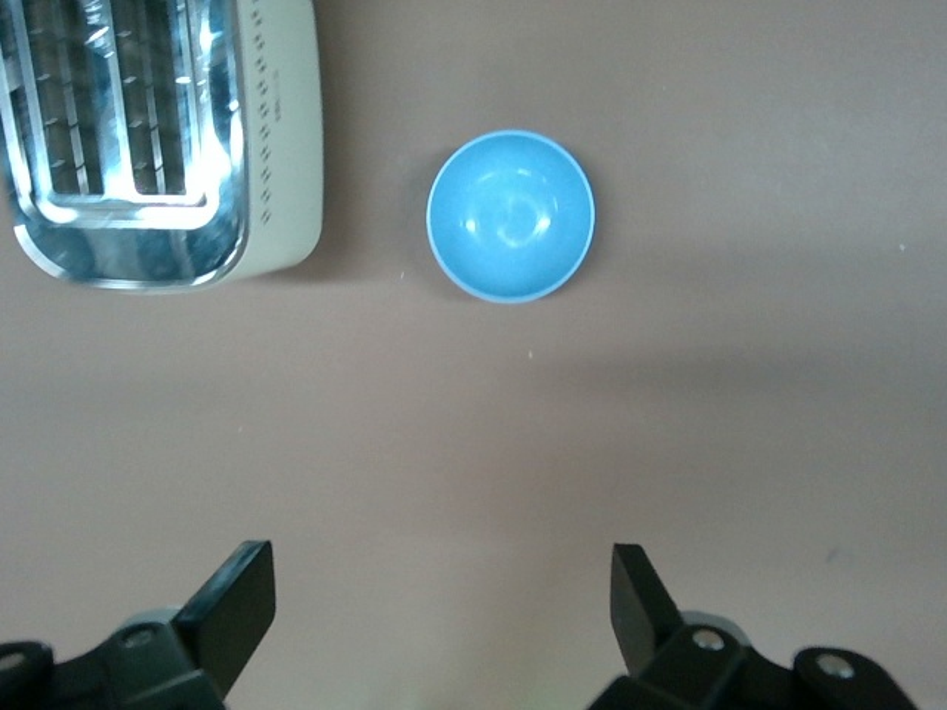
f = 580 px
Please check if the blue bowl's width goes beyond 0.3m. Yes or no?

no

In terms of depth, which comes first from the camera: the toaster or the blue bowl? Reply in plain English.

The toaster is nearer.

